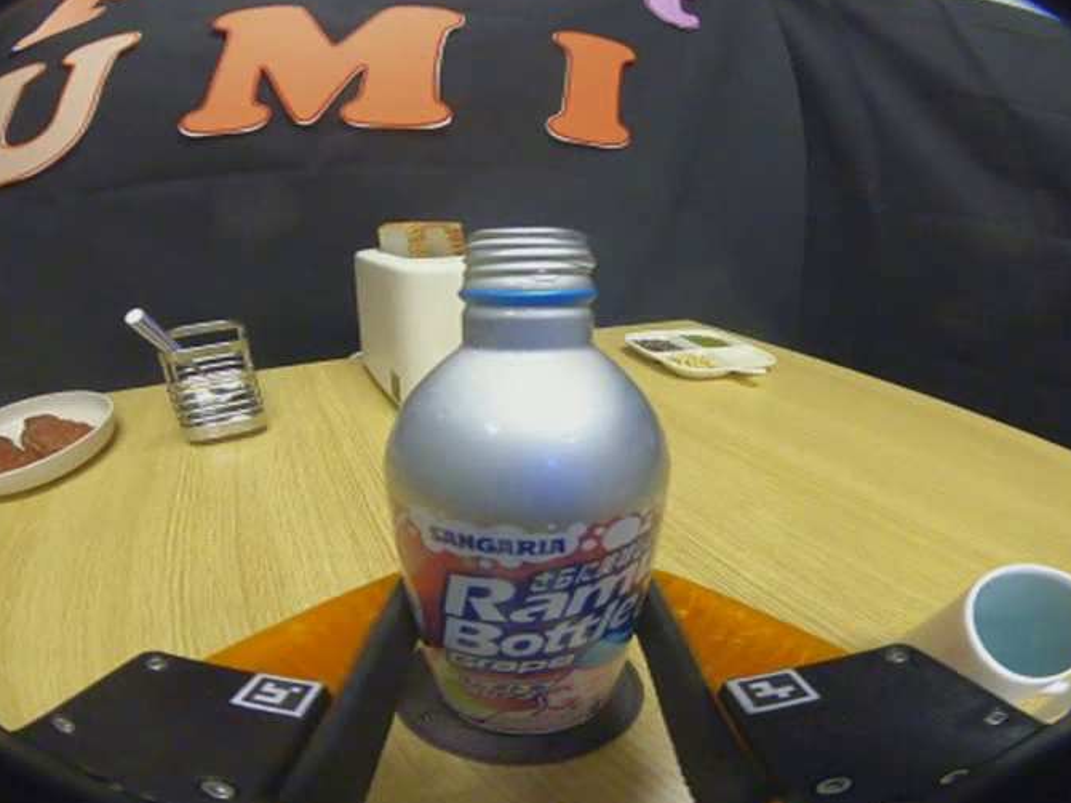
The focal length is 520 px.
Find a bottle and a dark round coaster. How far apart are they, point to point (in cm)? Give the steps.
Bottle: at (529, 445), depth ≈ 9.0 cm
Dark round coaster: at (429, 717), depth ≈ 13.5 cm
Offset in the image plane ≈ 10.9 cm
Depth offset = 13.5 - 9.0 = 4.5 cm
Straight-line distance = √(offset in the image plane² + depth offset²) = √(10.9² + 4.5²) = 11.8 cm
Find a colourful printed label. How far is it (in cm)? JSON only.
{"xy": [529, 597], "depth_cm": 9.6}
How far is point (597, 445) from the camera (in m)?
0.092
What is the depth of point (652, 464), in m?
0.099
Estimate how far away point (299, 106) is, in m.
0.418
